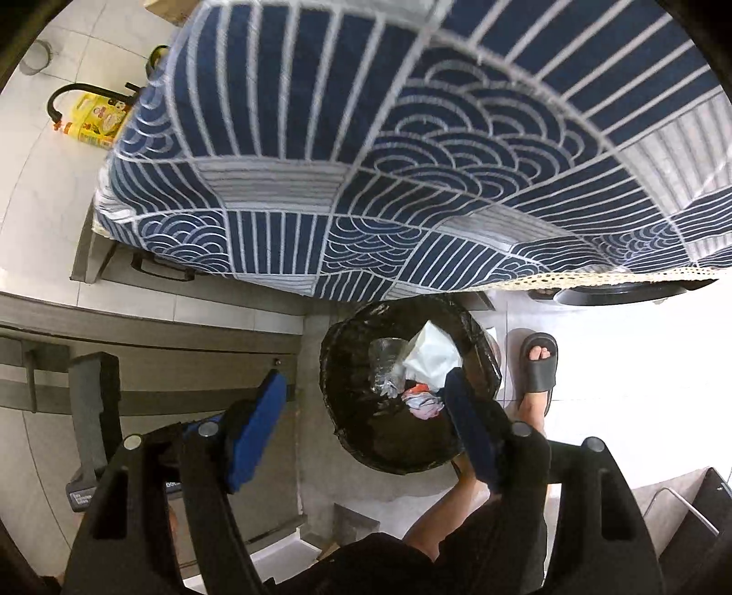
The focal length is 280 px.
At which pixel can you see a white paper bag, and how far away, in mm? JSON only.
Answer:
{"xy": [430, 355], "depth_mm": 390}

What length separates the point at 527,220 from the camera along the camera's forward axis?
0.144 metres

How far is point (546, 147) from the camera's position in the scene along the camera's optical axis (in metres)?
0.072

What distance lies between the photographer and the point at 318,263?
0.232 m

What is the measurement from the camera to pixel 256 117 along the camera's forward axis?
0.076 m

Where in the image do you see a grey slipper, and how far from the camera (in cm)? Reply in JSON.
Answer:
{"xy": [540, 366], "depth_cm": 63.3}

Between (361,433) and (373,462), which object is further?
(361,433)

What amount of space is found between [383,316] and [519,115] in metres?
0.351

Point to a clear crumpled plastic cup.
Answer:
(387,366)

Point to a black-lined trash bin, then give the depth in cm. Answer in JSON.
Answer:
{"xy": [339, 412], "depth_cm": 39.2}

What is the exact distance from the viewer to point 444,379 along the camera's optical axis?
372 mm

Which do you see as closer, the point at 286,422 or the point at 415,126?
the point at 415,126

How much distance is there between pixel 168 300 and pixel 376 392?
0.632 m

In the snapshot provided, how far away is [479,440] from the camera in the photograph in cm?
8.0

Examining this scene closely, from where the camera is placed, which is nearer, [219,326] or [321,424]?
[219,326]

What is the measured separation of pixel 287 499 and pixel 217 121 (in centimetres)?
135.1

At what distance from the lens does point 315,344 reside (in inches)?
42.81

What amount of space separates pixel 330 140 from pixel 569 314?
83.2cm

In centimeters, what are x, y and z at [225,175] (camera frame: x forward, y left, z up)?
(11.4, 6.6, 6.2)

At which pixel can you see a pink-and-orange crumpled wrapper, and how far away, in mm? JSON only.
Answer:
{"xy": [426, 403], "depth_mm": 389}

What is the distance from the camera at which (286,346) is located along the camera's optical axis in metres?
1.062

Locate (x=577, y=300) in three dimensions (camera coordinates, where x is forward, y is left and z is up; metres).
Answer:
(0.368, -0.357, 0.005)
